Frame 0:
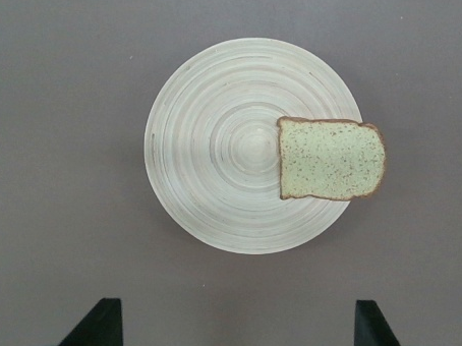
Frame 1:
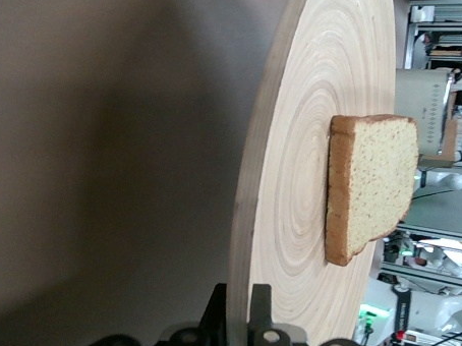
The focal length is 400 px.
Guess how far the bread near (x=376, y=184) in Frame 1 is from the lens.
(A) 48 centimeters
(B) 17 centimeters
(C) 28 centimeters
(C)
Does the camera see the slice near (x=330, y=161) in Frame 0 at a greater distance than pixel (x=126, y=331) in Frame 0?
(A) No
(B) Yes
(A)
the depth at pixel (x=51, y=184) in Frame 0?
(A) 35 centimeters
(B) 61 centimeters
(B)
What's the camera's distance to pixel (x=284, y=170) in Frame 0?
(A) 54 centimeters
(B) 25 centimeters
(A)
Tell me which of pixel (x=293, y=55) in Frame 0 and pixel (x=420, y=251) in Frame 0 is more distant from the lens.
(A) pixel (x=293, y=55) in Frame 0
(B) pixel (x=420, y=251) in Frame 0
(B)
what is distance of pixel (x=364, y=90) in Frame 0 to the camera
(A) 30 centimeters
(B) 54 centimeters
(B)
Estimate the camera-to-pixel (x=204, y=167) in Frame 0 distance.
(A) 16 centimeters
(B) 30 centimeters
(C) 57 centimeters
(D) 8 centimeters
(C)
